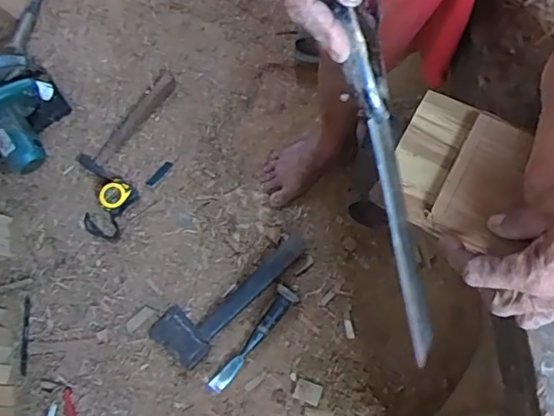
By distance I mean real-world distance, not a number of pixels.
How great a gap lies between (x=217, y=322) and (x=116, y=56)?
67.1 centimetres

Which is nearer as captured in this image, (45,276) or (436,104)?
(436,104)

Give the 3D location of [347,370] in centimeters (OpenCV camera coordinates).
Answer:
(13.0, 30.1, 101.0)

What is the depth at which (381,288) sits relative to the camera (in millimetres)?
1066

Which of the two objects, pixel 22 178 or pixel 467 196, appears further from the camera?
pixel 22 178

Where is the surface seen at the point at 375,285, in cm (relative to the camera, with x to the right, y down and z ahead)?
(19.2, 15.1, 107.0)

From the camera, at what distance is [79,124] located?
121.8 cm

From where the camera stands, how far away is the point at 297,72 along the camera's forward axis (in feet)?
4.144

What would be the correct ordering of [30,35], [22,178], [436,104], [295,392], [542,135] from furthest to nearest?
1. [30,35]
2. [22,178]
3. [295,392]
4. [436,104]
5. [542,135]

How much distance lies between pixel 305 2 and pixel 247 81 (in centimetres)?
96.0

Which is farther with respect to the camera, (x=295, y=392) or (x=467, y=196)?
(x=295, y=392)

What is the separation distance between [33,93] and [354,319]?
2.570 feet

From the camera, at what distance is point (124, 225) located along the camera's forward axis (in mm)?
1124

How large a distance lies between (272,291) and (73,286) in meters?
0.391

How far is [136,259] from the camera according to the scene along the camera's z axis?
3.599 ft

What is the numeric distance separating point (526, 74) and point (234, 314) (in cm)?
71.0

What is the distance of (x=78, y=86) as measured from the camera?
1.259 m

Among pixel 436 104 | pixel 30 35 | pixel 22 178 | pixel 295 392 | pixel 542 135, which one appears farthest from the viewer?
pixel 30 35

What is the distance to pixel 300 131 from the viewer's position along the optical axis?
1.225 m

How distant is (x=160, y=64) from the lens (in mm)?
1262

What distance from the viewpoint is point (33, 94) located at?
3.640ft

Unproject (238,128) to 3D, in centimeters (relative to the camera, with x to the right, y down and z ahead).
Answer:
(-8.6, -17.9, 122.8)

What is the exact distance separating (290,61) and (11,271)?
2.466 feet
